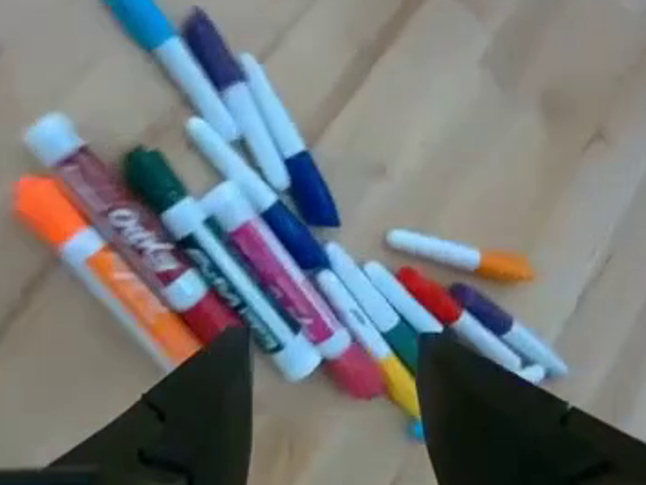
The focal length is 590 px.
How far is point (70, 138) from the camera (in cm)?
22.4
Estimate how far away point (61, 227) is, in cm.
22.1
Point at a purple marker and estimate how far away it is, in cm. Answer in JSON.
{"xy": [473, 301], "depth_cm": 29.3}
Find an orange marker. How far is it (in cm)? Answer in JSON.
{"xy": [46, 209], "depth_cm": 21.9}
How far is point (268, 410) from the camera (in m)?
0.257
